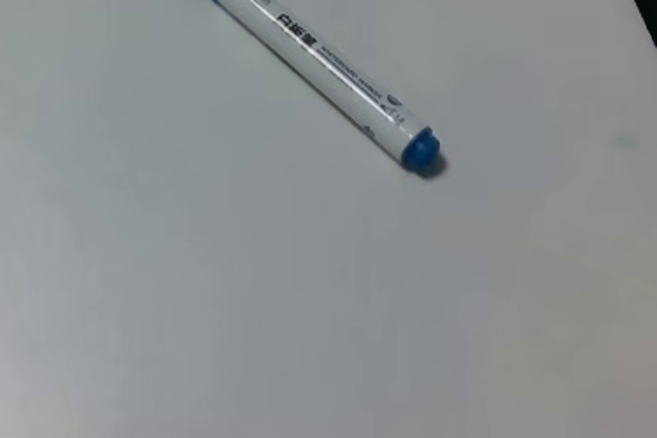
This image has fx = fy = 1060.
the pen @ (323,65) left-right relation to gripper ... Right
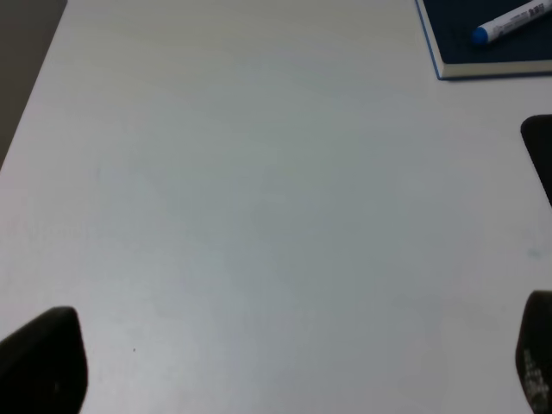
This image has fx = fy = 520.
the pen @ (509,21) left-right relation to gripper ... Right
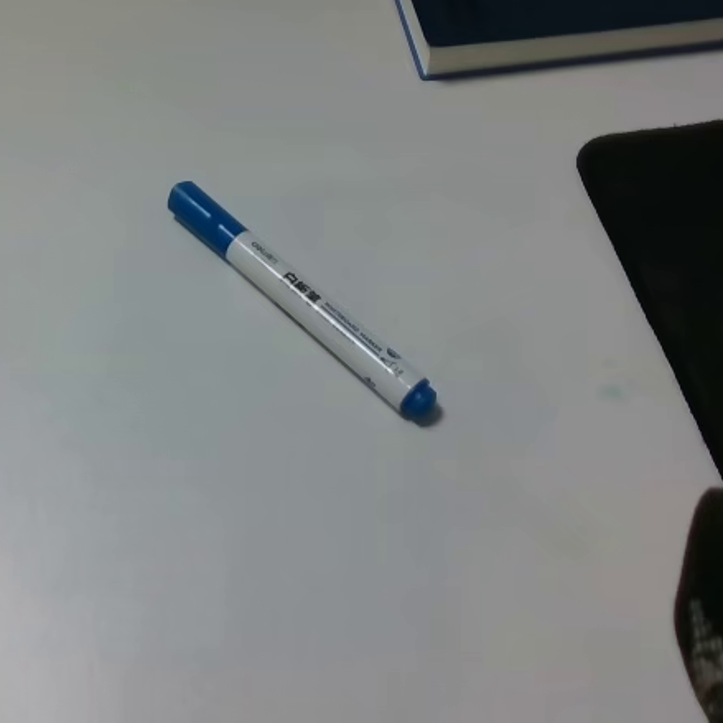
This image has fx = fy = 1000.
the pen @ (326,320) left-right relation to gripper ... Right
